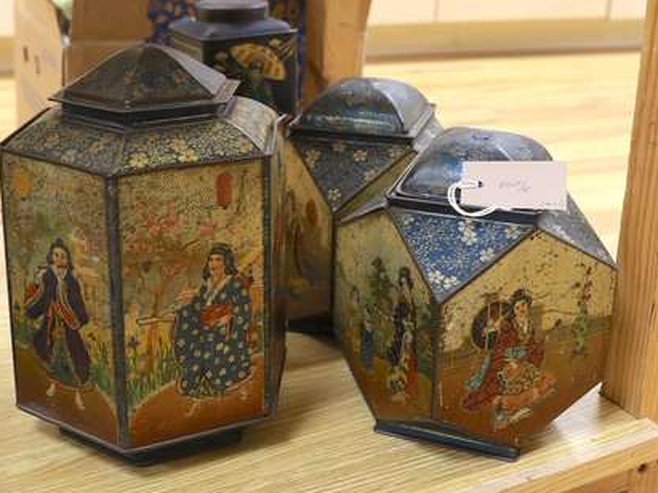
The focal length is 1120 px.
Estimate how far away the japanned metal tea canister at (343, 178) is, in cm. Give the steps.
Edges: (418, 89), (289, 326)
True size ≈ 21.1 cm
Size in the image = √((418 - 289)² + (326 - 89)²) = 270 px
Depth = focal length × true size / size in the image = 1120 × 21.1 / 270 = 87.5 cm
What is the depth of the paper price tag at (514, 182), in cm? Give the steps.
Edges: (460, 183), (567, 185)
True size ≈ 6.9 cm
Size in the image = √((567 - 460)² + (185 - 183)²) = 107 px
Depth = focal length × true size / size in the image = 1120 × 6.9 / 107 = 72.2 cm
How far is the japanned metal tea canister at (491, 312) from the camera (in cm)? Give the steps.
Edges: (479, 127), (479, 451)
True size ≈ 21.5 cm
Size in the image = 451 - 127 = 324 px
Depth = focal length × true size / size in the image = 1120 × 21.5 / 324 = 74.3 cm
